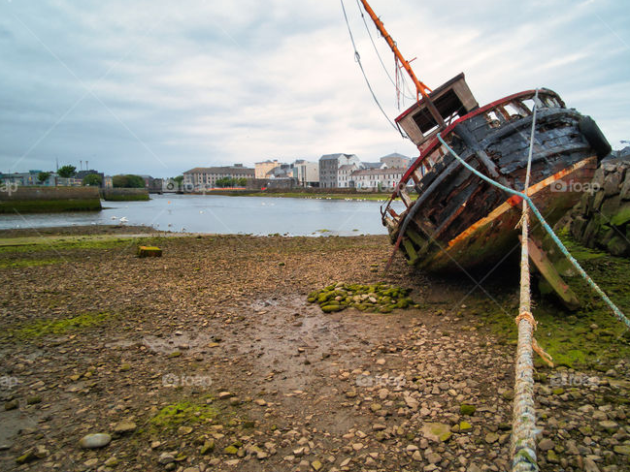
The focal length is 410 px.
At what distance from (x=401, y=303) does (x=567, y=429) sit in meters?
5.85

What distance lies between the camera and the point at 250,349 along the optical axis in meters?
7.93

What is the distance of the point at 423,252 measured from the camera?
1035 centimetres

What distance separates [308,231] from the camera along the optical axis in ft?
112

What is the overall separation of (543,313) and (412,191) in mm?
5913

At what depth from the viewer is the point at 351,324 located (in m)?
9.08

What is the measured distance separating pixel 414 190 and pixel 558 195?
12.7 ft

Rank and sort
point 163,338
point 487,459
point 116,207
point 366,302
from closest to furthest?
1. point 487,459
2. point 163,338
3. point 366,302
4. point 116,207

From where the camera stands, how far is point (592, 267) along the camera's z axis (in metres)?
11.3

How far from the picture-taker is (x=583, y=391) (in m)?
4.90

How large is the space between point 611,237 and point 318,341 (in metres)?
11.1

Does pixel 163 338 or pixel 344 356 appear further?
pixel 163 338

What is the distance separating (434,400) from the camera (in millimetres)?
5278

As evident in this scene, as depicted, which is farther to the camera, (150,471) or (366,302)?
(366,302)

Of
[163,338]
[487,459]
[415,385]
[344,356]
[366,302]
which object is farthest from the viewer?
[366,302]

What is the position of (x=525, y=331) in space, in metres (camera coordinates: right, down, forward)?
(1.74, 0.79, 3.15)

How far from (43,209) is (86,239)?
35.8 meters

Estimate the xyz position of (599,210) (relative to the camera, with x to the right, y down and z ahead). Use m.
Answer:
(11.30, -0.99, 15.00)

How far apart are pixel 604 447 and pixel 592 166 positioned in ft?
27.5

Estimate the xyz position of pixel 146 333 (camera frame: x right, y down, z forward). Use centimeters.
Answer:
(-345, 206, 894)

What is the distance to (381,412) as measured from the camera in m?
5.19

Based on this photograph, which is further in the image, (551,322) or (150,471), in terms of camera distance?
(551,322)

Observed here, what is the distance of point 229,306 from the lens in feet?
35.9
